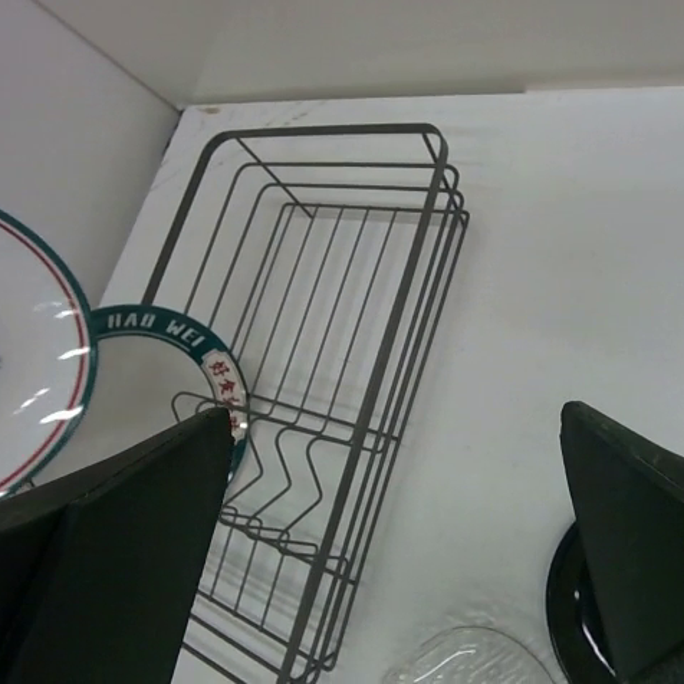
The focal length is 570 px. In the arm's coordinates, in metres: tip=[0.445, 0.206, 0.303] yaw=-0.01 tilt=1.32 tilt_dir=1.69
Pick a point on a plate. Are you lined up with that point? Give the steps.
Plate: pixel (25, 354)
Going straight down, the gripper lands at: (592, 519)
Offset right in the image ~ -0.276 m
Offset up in the image ~ 0.088 m
Image right, in the arm's axes = (cos(yaw), sin(yaw)) = (cos(-0.01), sin(-0.01)) = (1.000, -0.010)
Image up, in the arm's axes = (-sin(yaw), cos(yaw)) = (0.010, 1.000)
Move = offset right * image right + offset up * image up = -0.276 * (1.000, -0.010) + 0.088 * (0.010, 1.000) = (-0.275, 0.091) m
New position = tip + move = (0.445, 0.206) + (-0.275, 0.091) = (0.170, 0.297) m
Distance to move = sqrt((-0.275)**2 + 0.091**2) = 0.290 m
Lined up (within 0.02 m)? 0.290 >= 0.02, so no
